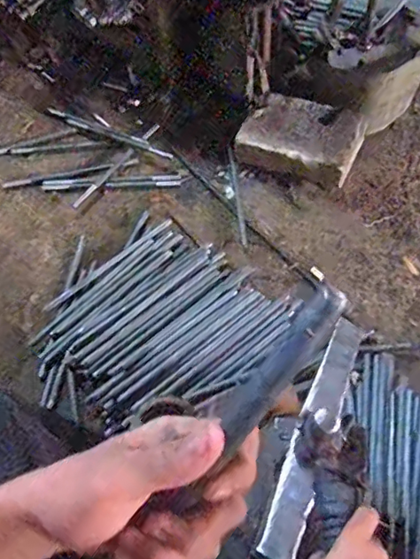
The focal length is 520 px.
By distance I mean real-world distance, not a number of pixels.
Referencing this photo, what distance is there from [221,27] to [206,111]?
0.212m

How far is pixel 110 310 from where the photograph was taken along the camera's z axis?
108.2cm

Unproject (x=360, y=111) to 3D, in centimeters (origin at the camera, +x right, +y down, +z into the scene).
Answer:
(37.4, -41.8, 125.0)

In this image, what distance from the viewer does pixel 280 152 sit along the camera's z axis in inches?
47.47

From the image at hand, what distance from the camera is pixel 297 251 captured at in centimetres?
118.3

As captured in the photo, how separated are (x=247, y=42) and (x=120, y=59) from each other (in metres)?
0.388

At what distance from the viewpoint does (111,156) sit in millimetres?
1366

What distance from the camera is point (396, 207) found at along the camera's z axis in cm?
125.2

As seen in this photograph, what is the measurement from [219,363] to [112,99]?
0.864 metres

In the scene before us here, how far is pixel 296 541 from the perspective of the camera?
557 mm

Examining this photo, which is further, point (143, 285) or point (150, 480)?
point (143, 285)

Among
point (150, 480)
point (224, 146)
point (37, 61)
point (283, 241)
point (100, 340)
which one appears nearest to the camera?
point (150, 480)

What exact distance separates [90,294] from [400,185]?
0.808 metres

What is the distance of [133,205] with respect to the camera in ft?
4.185

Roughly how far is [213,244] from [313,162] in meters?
0.317

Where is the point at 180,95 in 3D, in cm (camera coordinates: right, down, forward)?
(-8.1, -50.7, 139.8)

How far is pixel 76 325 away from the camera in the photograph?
3.557 feet

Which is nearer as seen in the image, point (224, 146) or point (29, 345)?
point (29, 345)

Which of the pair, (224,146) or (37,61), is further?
(37,61)

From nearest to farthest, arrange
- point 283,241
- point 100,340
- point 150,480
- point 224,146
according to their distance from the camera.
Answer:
point 150,480 < point 100,340 < point 283,241 < point 224,146

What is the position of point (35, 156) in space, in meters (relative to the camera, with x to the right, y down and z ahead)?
(-0.464, -0.328, 1.382)

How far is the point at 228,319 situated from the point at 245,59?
2.262ft

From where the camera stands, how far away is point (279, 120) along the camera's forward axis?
126.5 cm
